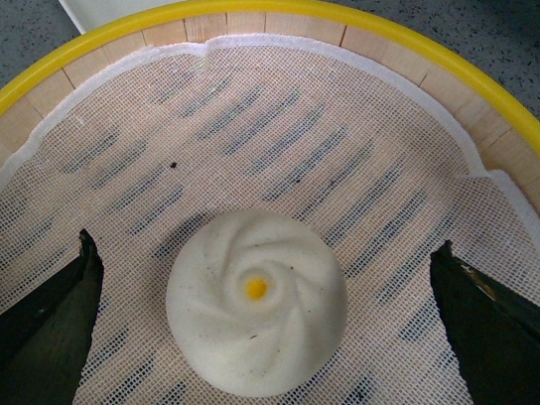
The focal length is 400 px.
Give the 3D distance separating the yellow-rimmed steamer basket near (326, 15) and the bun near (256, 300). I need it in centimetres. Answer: Roughly 11.1 centimetres.
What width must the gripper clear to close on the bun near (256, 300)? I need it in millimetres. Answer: Roughly 54 millimetres.
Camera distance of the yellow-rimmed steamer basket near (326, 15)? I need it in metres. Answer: Roughly 0.153 metres.
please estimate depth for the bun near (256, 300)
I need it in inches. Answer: Roughly 4.3 inches.
